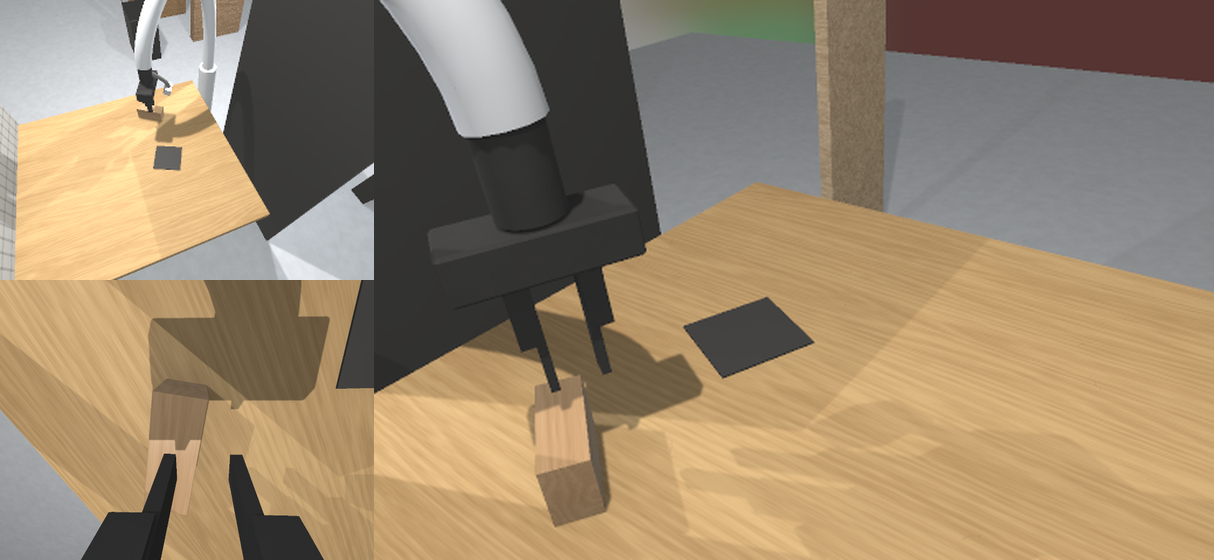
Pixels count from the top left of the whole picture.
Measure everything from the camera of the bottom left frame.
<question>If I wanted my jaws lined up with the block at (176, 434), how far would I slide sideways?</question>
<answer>1.9cm to the left</answer>
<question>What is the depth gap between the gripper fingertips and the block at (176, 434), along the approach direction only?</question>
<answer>About 2.3cm</answer>
